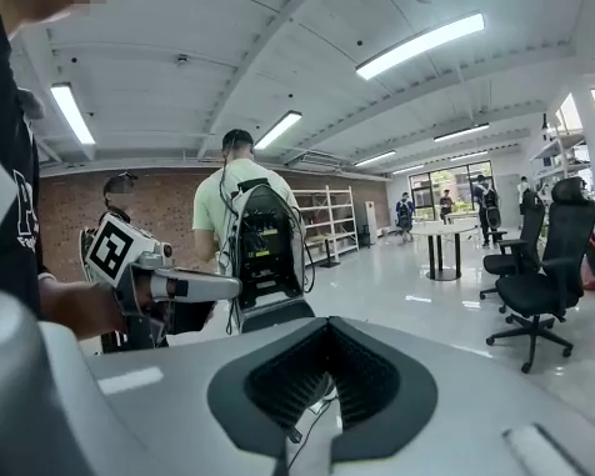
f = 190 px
Depth of the spot at pixel x=373, y=299 from the viewer?
Looks like 237cm.
Depth of the spot at pixel x=489, y=329 from the viewer?
Looks like 107cm.
Depth of the spot at pixel x=428, y=269 from the viewer?
Looks like 287cm.
Depth of the spot at pixel x=415, y=69 from the viewer?
Looks like 160cm.
Depth of the spot at pixel x=454, y=188 from the viewer?
Looks like 420cm.
Depth of the spot at pixel x=401, y=138 from the viewer?
Looks like 388cm.
Let me know the depth of the spot at pixel x=333, y=94.
Depth: 229cm.
